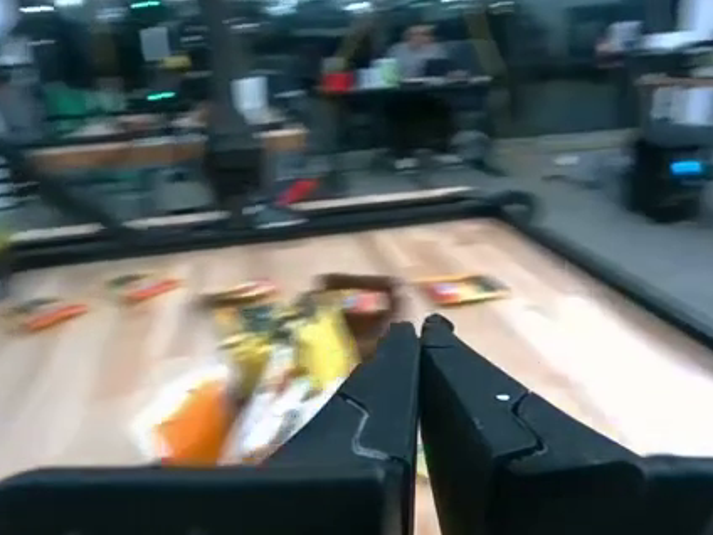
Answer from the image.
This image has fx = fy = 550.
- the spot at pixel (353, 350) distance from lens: 0.462 m.
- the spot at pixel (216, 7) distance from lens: 0.654 m.
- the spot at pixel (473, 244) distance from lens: 0.705 m.
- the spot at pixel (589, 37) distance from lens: 4.828 m.
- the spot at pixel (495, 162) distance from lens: 5.232 m.
